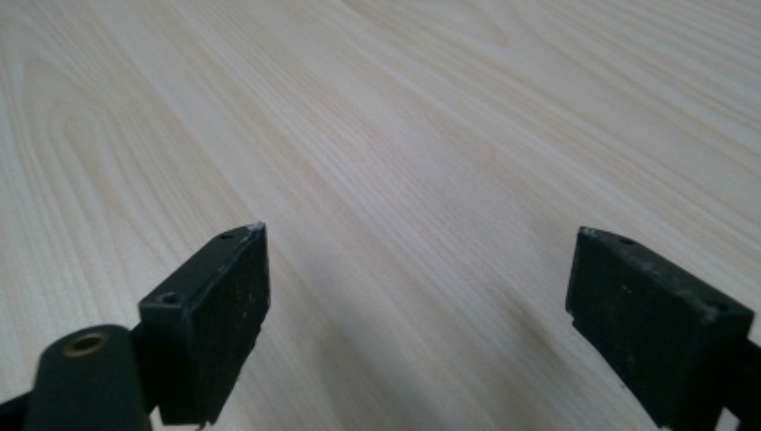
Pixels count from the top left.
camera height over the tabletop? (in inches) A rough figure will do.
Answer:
5
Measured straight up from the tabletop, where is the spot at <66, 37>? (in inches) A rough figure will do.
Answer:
0
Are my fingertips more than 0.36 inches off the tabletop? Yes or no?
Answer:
Yes
